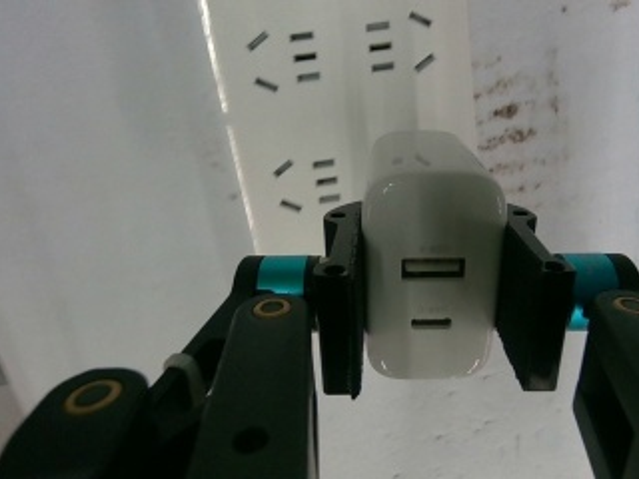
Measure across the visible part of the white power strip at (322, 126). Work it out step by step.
Real span ≈ 8.5 cm
Opposite edges: (228, 126), (474, 126)
Apparent span = 474 - 228 = 246 px
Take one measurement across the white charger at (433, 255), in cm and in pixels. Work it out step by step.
Real span ≈ 3.0 cm
Opposite edges: (366, 255), (500, 255)
Apparent span = 500 - 366 = 134 px
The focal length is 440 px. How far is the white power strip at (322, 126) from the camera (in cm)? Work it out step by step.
Depth = focal length × real span / apparent span = 440 × 8.5 / 246 = 15.2 cm
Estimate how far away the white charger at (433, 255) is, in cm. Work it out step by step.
Depth = focal length × real span / apparent span = 440 × 3.0 / 134 = 9.9 cm
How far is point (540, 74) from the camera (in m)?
0.178
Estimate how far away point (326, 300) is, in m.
0.082
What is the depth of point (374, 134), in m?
0.153
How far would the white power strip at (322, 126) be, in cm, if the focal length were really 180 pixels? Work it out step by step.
Depth = focal length × real span / apparent span = 180 × 8.5 / 246 = 6.2 cm
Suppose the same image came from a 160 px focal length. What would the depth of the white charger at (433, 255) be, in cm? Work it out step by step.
Depth = focal length × real span / apparent span = 160 × 3.0 / 134 = 3.6 cm
